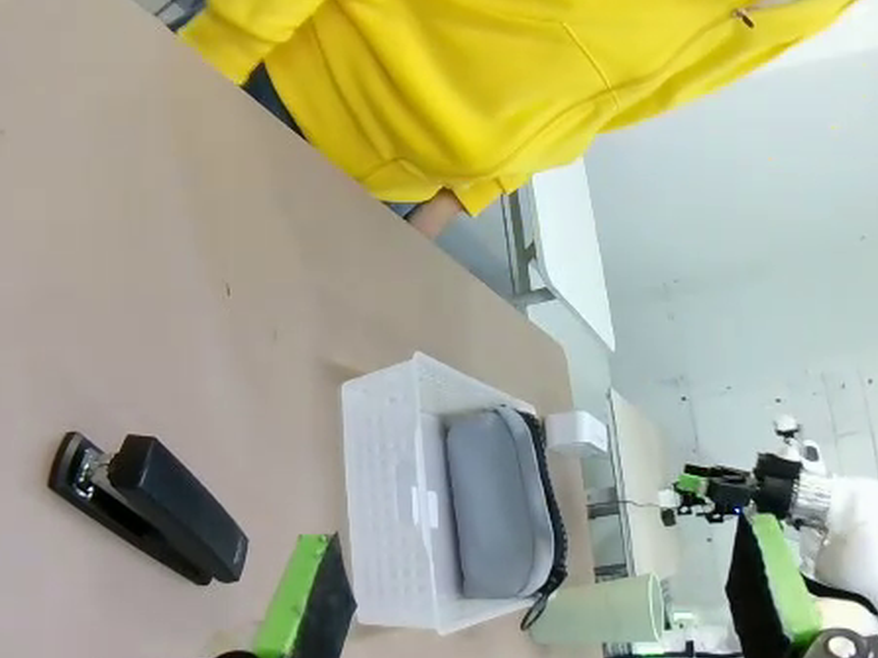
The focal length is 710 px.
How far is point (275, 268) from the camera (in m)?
0.518
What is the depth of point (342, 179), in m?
0.637
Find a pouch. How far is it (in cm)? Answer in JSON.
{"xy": [497, 503], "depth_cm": 65.7}
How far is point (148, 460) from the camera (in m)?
0.294
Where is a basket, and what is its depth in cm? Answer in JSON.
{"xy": [382, 492], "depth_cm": 52.4}
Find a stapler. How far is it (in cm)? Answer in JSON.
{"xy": [154, 507], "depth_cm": 29.9}
